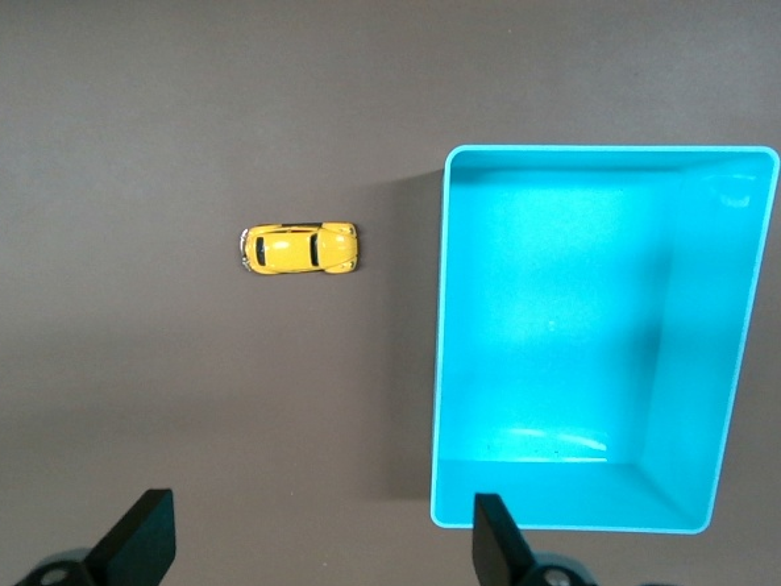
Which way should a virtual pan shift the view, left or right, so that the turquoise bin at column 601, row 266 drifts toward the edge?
left
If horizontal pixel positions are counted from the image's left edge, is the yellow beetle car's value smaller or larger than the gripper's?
smaller
